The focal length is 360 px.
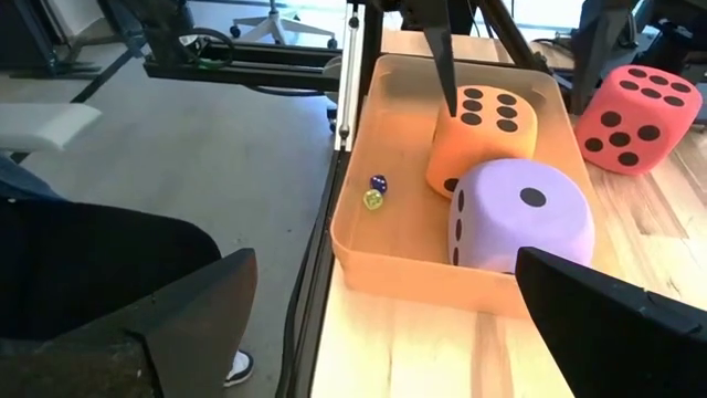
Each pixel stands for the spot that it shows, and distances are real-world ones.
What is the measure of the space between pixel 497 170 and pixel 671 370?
0.674 feet

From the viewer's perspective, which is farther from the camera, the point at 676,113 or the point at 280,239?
the point at 280,239

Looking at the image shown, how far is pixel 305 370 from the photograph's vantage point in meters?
0.238

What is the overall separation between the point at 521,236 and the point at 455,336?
9.1 cm

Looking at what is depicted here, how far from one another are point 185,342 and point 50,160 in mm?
1955

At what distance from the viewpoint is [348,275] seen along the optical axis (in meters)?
0.256

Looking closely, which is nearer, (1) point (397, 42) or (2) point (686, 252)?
(2) point (686, 252)

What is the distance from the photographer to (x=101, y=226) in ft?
1.832

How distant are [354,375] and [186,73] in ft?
1.358

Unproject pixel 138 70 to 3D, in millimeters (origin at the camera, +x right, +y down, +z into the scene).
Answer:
(-1277, -725, 2016)

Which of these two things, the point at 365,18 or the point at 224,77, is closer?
the point at 365,18

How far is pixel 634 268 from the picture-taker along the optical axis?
0.298 meters

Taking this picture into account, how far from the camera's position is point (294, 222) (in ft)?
4.354

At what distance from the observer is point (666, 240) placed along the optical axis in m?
0.317

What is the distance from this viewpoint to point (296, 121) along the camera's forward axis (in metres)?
1.733

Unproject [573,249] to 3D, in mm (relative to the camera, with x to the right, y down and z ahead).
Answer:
(131, 32, 217)

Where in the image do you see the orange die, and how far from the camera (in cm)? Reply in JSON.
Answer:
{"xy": [484, 131], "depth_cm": 28.0}

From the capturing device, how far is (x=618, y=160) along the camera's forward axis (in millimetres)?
359
